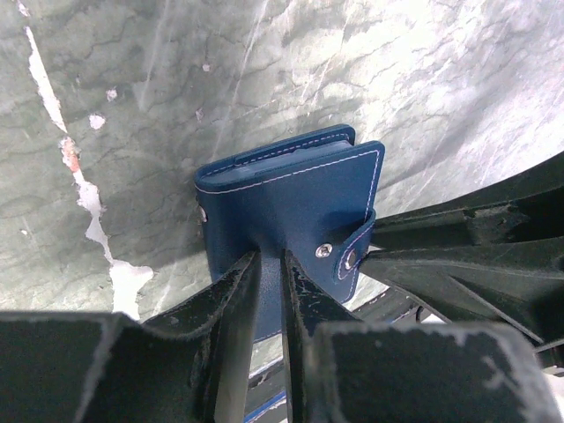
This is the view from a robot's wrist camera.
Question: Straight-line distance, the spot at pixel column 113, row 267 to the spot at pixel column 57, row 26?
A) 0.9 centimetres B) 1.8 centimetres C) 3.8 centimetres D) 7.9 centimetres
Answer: D

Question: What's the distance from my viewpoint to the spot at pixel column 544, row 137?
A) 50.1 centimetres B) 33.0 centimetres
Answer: B

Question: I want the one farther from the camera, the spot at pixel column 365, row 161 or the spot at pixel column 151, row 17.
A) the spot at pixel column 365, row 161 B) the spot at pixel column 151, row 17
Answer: A

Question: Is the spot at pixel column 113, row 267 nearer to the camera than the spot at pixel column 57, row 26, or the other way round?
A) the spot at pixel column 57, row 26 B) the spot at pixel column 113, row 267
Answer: A

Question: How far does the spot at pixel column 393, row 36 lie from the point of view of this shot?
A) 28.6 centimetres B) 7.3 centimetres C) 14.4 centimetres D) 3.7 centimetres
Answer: C

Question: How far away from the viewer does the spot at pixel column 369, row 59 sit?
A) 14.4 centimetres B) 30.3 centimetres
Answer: A

